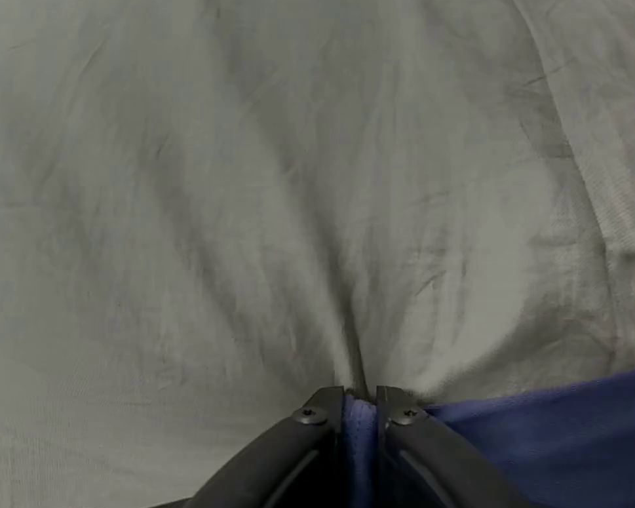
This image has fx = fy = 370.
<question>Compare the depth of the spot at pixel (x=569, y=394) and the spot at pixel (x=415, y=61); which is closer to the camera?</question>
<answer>spot at pixel (x=569, y=394)</answer>
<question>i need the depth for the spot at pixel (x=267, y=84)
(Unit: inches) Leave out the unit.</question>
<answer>5</answer>
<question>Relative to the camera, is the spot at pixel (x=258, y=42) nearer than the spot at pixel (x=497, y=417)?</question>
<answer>No.</answer>
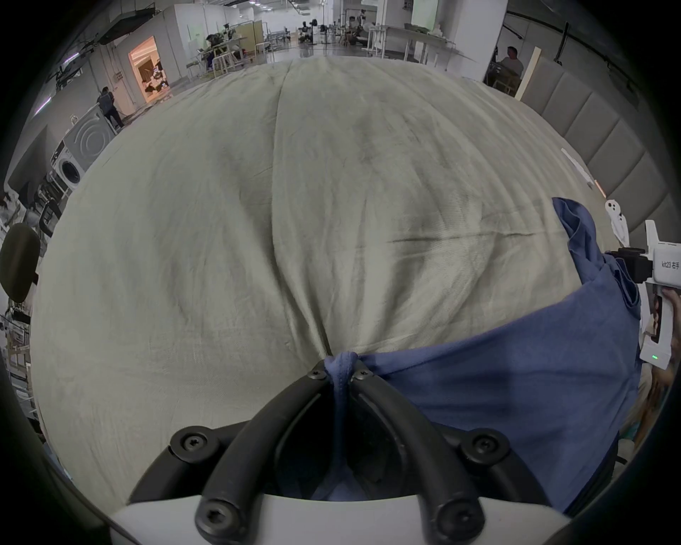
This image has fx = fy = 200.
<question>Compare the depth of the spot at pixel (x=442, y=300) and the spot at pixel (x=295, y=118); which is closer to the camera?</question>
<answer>spot at pixel (x=442, y=300)</answer>
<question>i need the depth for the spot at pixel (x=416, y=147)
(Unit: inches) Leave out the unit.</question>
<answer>6</answer>
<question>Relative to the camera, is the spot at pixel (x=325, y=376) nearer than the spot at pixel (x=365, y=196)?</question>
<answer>Yes.</answer>
